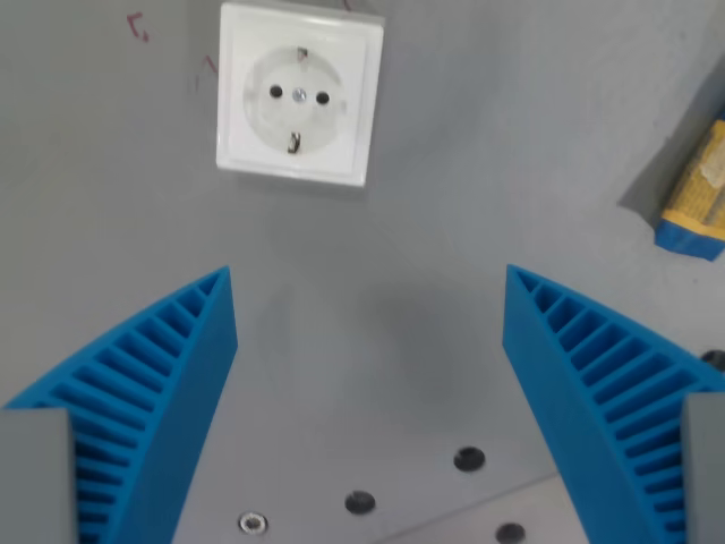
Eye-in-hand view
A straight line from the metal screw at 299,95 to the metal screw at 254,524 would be 26 centimetres long.
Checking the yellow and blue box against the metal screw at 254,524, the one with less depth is the yellow and blue box.
